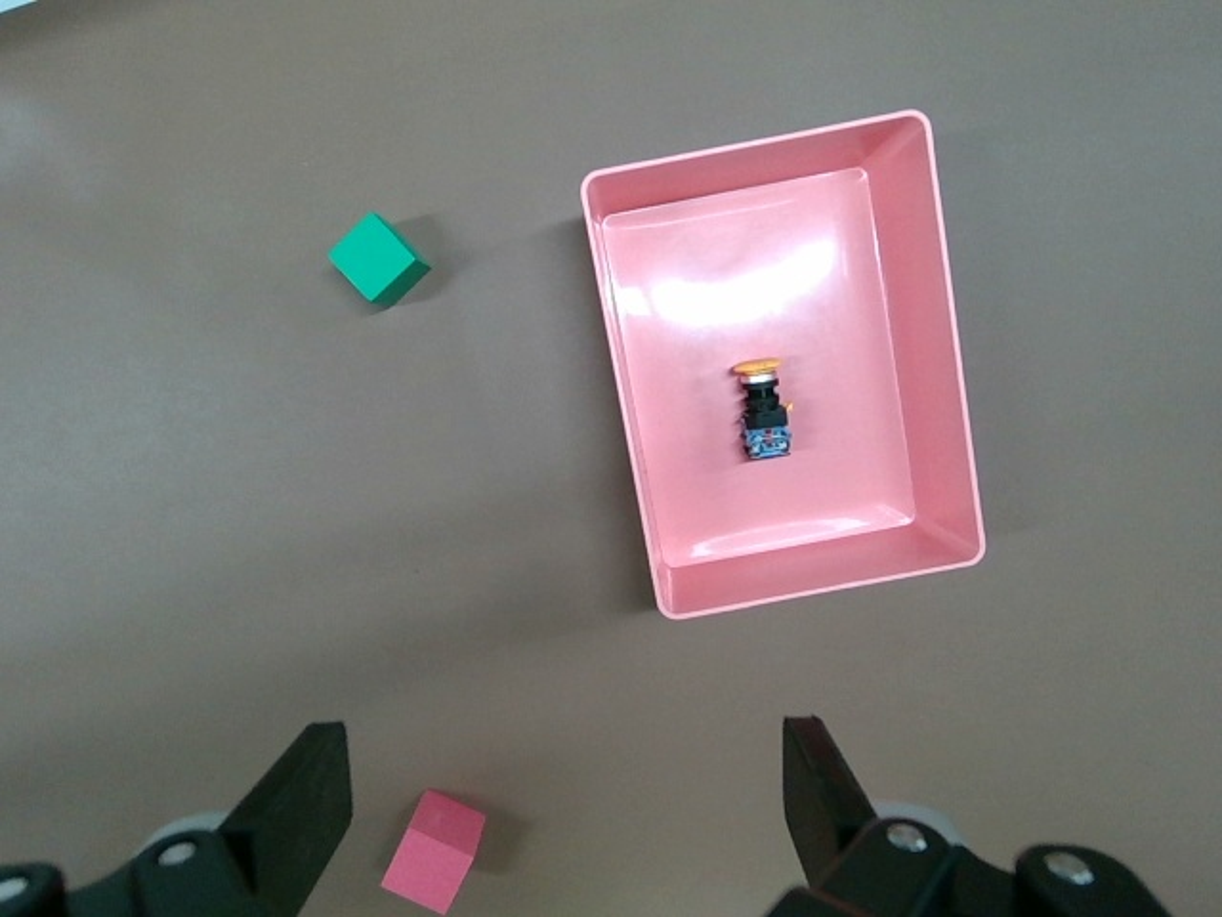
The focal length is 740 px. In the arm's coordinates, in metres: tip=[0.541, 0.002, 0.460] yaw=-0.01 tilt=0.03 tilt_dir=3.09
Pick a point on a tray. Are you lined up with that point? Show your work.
Tray: at (631, 423)
Spot straight below the gripper: (615, 468)
Gap right in the picture ≈ 0.014 m
Gap up in the picture ≈ 0.044 m
Picture right, in the arm's axes = (cos(yaw), sin(yaw)) = (cos(-0.01), sin(-0.01)) = (1.000, -0.010)
Picture up, in the arm's axes = (-sin(yaw), cos(yaw)) = (0.010, 1.000)
Move = gap right · picture right + gap up · picture up = 0.014 · (1.000, -0.010) + 0.044 · (0.010, 1.000) = (0.014, 0.044) m
New position = tip + move = (0.541, 0.002) + (0.014, 0.044) = (0.555, 0.046) m
Distance to move = √(0.014² + 0.044²) = 0.046 m
Lined up (within 0.02 m)? 0.046 ≥ 0.02, so no
